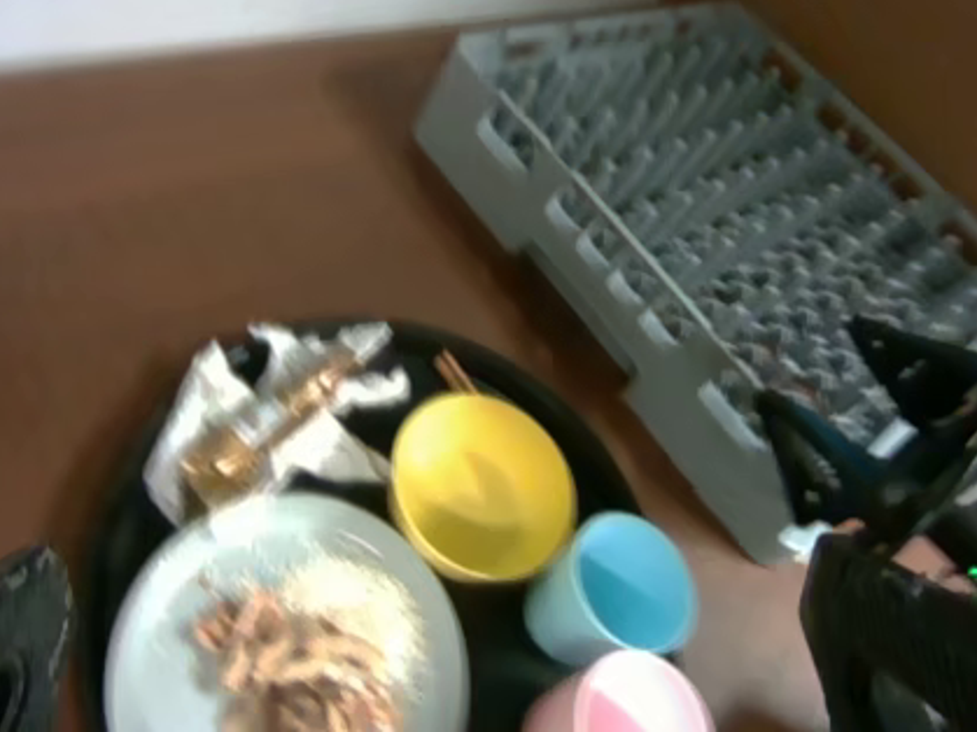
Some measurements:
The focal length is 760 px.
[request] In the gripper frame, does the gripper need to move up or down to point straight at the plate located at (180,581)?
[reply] Down
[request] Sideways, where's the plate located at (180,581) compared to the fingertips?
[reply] Left: 0.139 meters
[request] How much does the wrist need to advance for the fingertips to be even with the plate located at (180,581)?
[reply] About 0.225 meters
